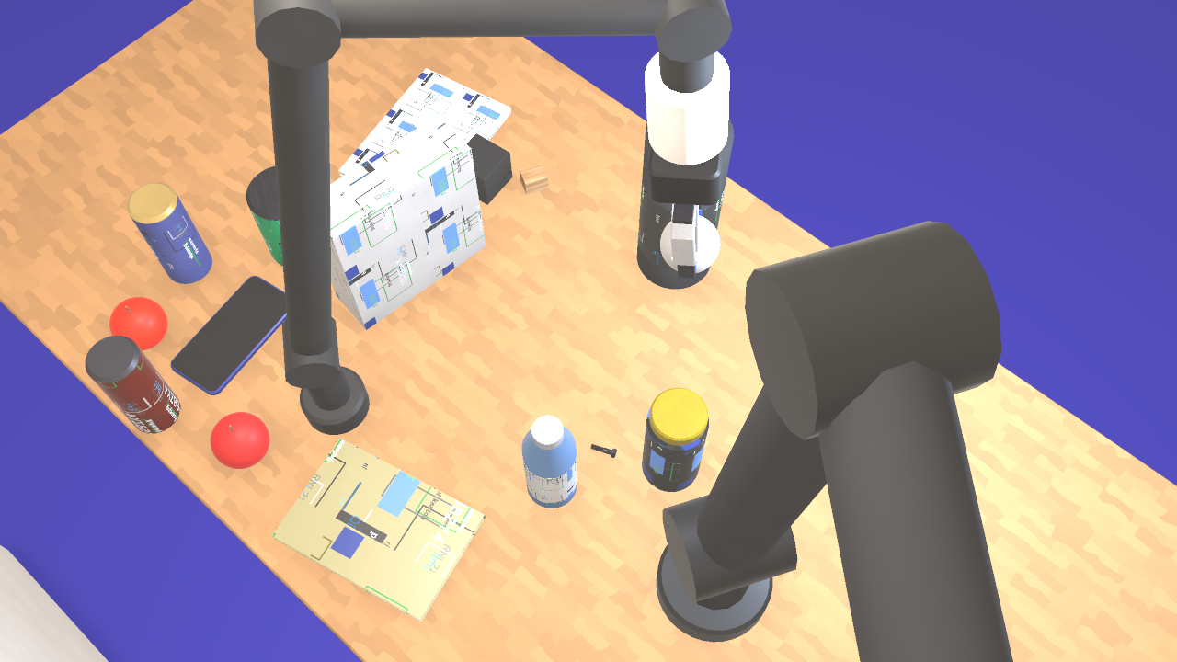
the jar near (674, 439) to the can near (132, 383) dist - 540 millimetres
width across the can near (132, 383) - 51 millimetres
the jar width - 58 millimetres
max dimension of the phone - 143 millimetres
